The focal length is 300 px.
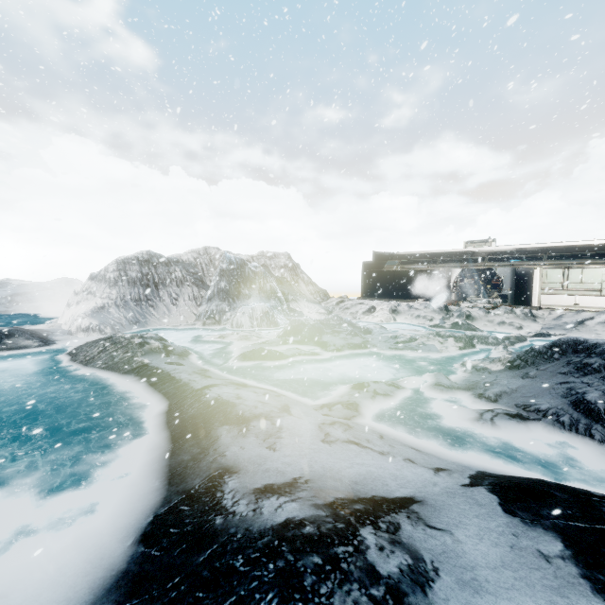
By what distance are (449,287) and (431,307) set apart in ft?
12.9

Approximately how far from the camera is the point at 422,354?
12.5 m

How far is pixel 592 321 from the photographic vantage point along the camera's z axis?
16.1 m

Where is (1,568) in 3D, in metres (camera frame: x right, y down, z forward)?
(-3.50, 3.10, 3.52)

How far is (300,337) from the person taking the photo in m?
14.6

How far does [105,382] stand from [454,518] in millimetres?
9968

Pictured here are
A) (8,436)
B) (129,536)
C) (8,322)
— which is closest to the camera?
(129,536)

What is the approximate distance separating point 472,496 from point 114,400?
8.54m

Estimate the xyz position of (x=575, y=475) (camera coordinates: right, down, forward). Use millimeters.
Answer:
(4737, 2996, 5254)

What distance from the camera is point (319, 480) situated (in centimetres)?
418

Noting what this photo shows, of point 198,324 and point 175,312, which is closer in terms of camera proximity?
point 198,324

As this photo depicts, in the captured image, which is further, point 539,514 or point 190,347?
point 190,347

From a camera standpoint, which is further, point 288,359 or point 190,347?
point 190,347

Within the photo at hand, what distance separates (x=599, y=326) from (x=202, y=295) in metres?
24.6

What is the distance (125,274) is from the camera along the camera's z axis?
21.0 meters

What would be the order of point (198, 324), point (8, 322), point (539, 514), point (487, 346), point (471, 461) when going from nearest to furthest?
1. point (539, 514)
2. point (471, 461)
3. point (487, 346)
4. point (198, 324)
5. point (8, 322)

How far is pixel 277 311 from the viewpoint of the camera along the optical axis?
22312mm

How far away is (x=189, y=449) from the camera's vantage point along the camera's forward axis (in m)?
5.38

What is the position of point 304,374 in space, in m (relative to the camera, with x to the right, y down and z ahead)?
(0.08, 2.58, 10.80)

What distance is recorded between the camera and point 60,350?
13492 mm

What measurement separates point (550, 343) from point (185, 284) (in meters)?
22.2

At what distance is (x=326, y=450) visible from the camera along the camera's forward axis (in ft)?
16.6

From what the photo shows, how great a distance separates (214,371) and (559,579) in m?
9.08
